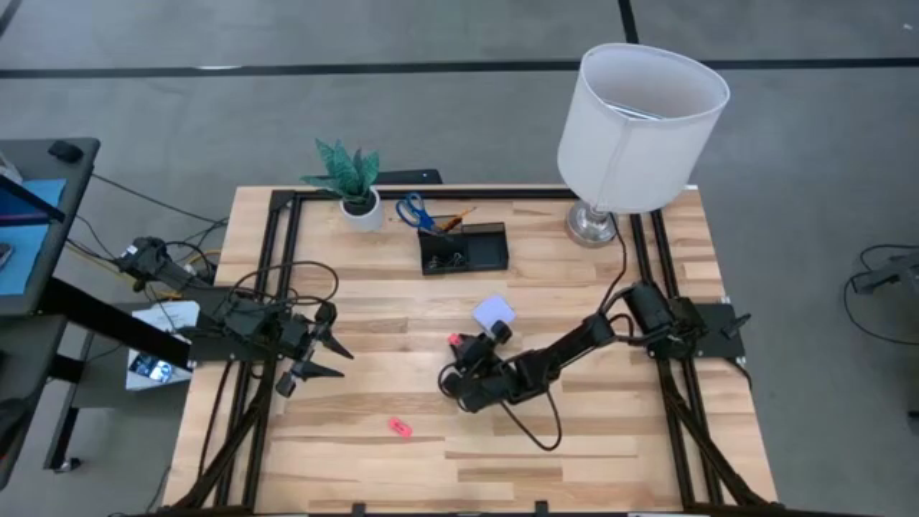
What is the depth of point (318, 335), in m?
0.868
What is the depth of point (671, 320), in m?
0.685
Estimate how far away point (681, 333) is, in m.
0.887
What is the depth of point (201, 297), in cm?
85.7
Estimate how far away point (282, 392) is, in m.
0.792
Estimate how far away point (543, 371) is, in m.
0.811
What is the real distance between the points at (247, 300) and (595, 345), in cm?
58.4
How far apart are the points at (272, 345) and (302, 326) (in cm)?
8.3
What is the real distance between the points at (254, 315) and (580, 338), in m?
0.545
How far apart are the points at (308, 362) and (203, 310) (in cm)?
22.2
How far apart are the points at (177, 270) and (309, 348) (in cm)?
29.3
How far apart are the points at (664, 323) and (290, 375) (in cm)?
62.6
